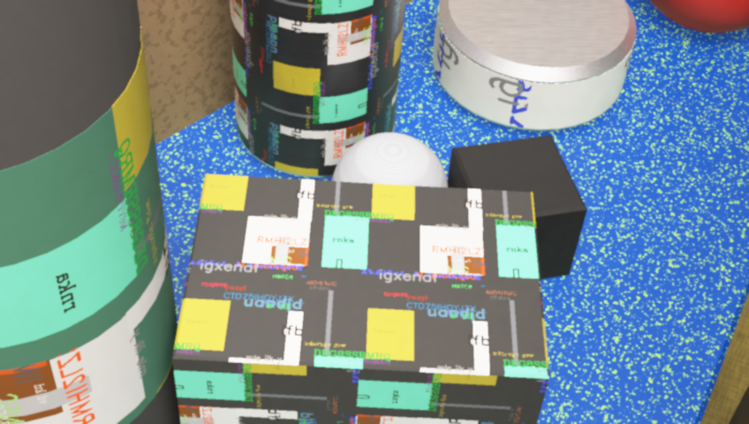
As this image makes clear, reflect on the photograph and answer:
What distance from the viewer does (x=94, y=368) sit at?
12.02 inches

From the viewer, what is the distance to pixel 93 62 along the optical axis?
9.58 inches

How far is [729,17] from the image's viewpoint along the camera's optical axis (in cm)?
50.7

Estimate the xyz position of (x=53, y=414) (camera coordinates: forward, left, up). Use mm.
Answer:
(309, 87, -55)

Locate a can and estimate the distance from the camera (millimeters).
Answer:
[533, 58], 464 millimeters

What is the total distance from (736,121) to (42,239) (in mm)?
335

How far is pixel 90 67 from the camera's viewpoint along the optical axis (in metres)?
0.243

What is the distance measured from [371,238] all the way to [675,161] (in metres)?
0.177

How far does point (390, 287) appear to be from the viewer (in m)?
0.346

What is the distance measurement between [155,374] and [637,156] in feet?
0.776

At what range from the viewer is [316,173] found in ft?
1.490

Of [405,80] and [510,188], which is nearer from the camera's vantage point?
[510,188]

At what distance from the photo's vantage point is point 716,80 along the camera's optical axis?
20.30 inches

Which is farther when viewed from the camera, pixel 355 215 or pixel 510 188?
pixel 510 188

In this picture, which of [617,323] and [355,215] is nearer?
[355,215]

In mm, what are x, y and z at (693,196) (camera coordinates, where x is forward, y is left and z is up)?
(465, -130, 6)

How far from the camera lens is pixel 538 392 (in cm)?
33.3

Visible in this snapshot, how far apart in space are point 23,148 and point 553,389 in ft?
0.725
